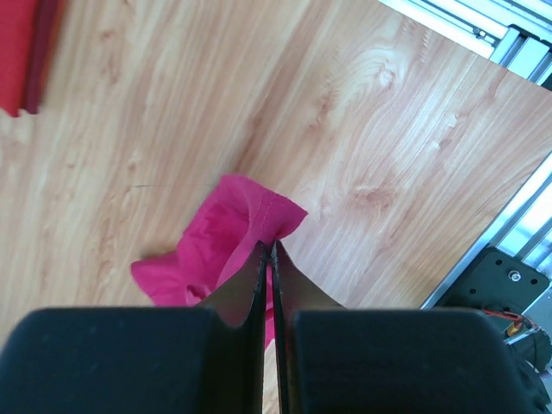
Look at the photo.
(1) Pixel (181, 51) or pixel (38, 216), farther from camera?
A) pixel (38, 216)
B) pixel (181, 51)
Solution: A
(2) What's the camera depth reading for pixel (36, 197)?
A) 429 mm
B) 252 mm
Solution: A
(3) Find the real distance, not the image one, between pixel (38, 216) and pixel (419, 34).
A) 297 mm
B) 494 mm
Solution: B
(4) Depth of pixel (197, 48) from the viewer?
A) 333 mm
B) 726 mm
Solution: A
(5) From the camera's point of view, which is nearer: pixel (506, 40) or pixel (341, 399)?
A) pixel (506, 40)
B) pixel (341, 399)
Solution: B
(6) Estimate the true distance between pixel (197, 48) and pixel (341, 399).
A) 361 mm
B) 240 mm
Solution: A
(7) So is pixel (419, 34) further from the camera than 470 mm, would you say?
A) Yes
B) No
Solution: B
(8) Estimate how far pixel (36, 197) lies from pixel (181, 51) in the physical scene.
A) 275 mm
B) 173 mm
Solution: A
